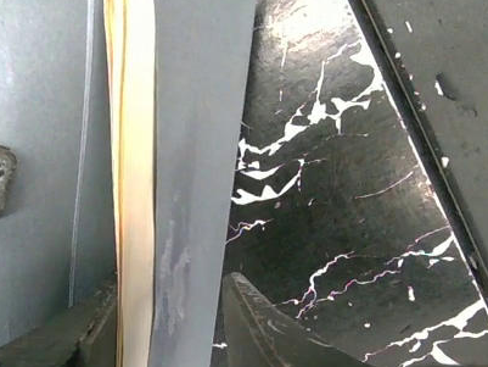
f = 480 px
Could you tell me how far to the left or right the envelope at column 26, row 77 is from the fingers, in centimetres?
About 3.1 centimetres to the left, I think.
